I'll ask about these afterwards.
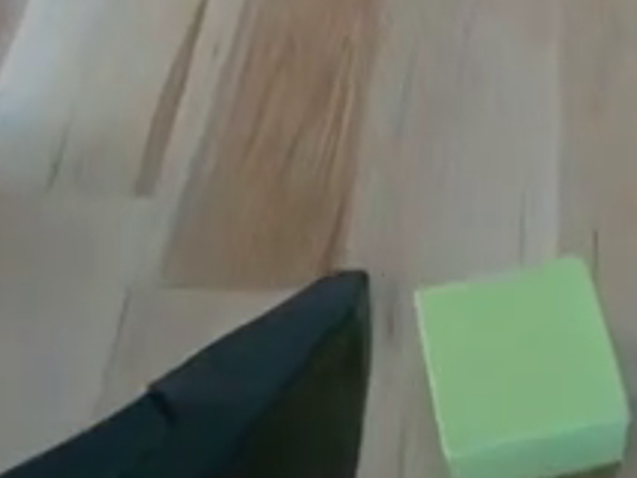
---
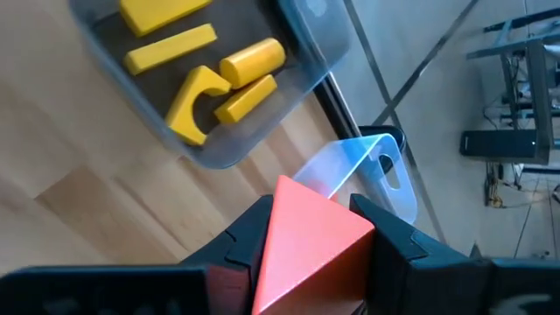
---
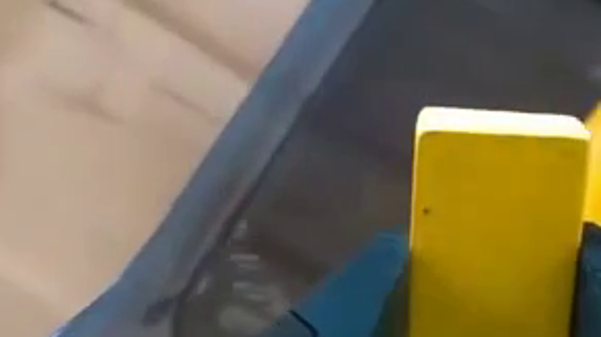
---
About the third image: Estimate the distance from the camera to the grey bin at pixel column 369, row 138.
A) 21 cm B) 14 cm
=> A
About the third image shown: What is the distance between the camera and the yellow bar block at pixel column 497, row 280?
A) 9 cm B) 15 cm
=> A
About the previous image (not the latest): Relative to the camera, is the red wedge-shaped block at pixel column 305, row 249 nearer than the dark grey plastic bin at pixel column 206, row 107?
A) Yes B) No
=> A
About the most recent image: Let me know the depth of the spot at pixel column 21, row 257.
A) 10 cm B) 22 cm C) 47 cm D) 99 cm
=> B
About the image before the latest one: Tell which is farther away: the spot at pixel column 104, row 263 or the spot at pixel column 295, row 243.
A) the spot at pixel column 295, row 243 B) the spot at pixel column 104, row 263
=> B
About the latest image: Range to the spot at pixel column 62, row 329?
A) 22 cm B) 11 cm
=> A
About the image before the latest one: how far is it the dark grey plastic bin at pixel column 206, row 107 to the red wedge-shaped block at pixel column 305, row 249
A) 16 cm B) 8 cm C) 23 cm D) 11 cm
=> C
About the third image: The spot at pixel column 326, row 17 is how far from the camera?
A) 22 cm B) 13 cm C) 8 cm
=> A
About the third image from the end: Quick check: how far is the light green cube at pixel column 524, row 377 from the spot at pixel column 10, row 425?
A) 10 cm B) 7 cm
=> A
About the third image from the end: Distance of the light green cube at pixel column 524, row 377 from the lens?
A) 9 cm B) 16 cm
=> B
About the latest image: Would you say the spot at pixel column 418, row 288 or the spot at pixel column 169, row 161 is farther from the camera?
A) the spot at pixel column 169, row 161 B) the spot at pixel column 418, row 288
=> A
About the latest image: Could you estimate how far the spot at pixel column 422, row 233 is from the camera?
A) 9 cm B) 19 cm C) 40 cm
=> A
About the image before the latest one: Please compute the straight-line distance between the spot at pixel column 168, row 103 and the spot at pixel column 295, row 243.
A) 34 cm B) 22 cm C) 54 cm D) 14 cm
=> B
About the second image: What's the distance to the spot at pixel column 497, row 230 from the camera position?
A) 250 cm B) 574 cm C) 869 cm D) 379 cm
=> D
